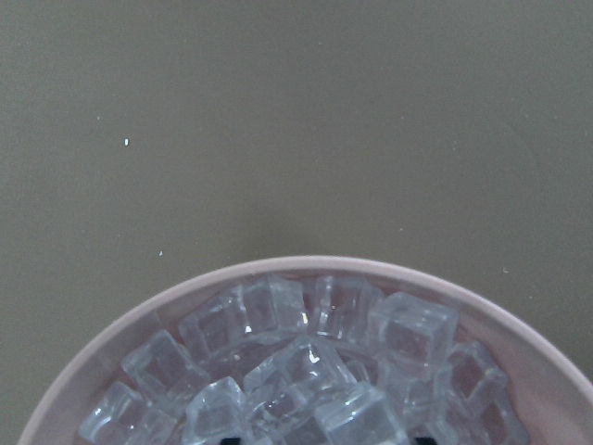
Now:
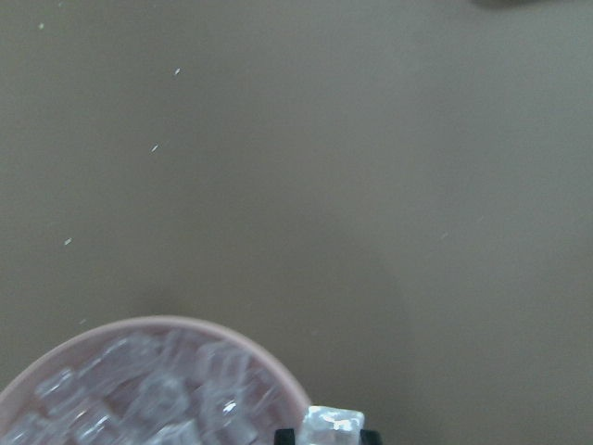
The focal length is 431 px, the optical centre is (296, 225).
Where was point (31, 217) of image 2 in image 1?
[83, 110]
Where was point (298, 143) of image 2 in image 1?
out of view
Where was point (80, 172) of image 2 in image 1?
[145, 42]
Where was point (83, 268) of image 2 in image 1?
[159, 184]
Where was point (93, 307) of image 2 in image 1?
[175, 239]
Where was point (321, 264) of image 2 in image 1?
[515, 180]
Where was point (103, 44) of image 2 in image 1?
out of view
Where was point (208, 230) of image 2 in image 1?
[336, 127]
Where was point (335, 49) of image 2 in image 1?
out of view
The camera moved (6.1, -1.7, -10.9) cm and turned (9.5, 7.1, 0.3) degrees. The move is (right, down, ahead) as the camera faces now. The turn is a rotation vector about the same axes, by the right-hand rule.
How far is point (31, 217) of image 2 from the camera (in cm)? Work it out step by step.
Same point in image 1: (83, 110)
Lens distortion: small
With the camera's turn undone = (83, 110) rotated by (-9.5, -7.1, -0.3) degrees = (19, 180)
Shift in y = 180 - 217 = -37 px
Pixels from centre = 180 - 225 = -45 px
Depth = (focal length × move down - pixels from centre × move ahead) / shift = (431 × (-1.7) - (-45) × (-10.9)) / (-37) = (-732.7 - 490.5) / (-37) = -1223.2 / (-37) = 33.1 cm
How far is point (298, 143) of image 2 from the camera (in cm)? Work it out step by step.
Same point in image 1: out of view, so can't triangulate
Depth by eye ≈ 34.7 cm
